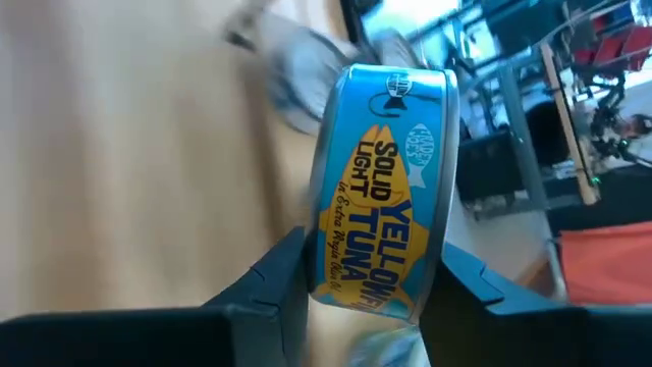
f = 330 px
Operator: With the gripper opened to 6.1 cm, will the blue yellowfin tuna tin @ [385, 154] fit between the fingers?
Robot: yes
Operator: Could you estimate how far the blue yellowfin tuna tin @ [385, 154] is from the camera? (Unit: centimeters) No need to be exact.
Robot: 8 cm
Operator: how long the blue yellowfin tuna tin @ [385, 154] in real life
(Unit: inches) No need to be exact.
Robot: 3 in
